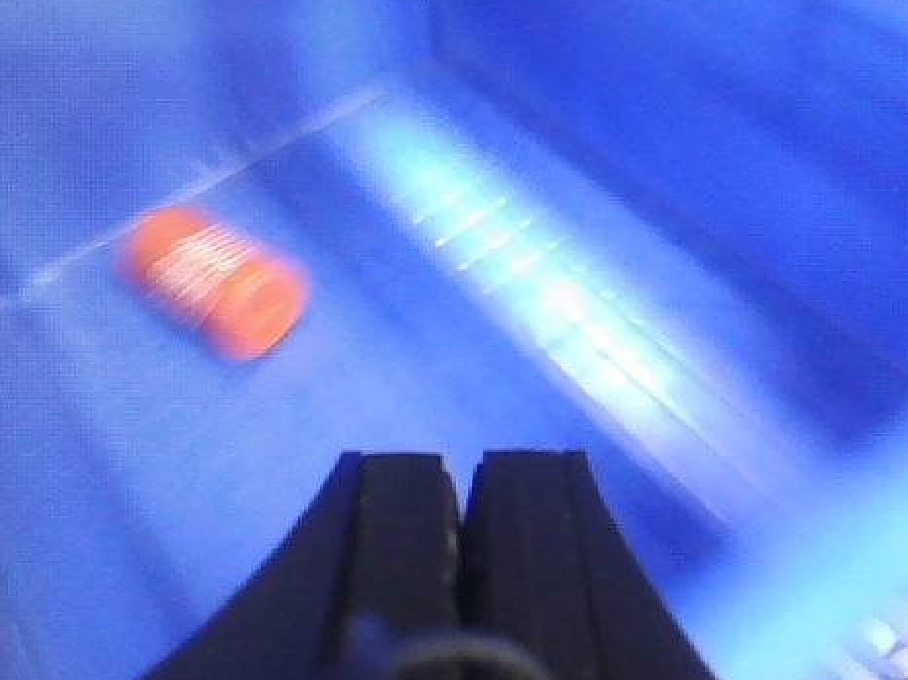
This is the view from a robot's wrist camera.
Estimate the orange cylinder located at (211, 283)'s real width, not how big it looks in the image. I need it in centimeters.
5.1 cm wide.

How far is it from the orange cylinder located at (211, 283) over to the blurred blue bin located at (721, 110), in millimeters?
251 mm or so.

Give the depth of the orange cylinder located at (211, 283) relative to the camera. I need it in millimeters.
I'd say 469 mm.

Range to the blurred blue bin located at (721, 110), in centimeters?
About 42.5 cm.

